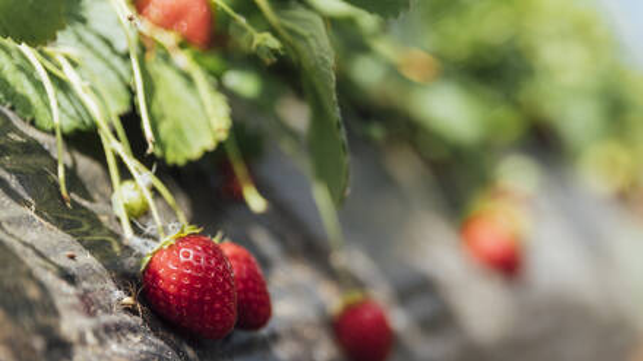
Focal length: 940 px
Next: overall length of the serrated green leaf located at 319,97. The physical length of the serrated green leaf located at 319,97 comes to roughly 7.2 centimeters.
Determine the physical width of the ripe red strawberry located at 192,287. The span of the ripe red strawberry located at 192,287 from edge to edge is 3.6 centimeters.
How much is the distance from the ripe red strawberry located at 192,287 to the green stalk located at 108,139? Taking depth into account, the ripe red strawberry located at 192,287 and the green stalk located at 108,139 are 5.9 centimeters apart.
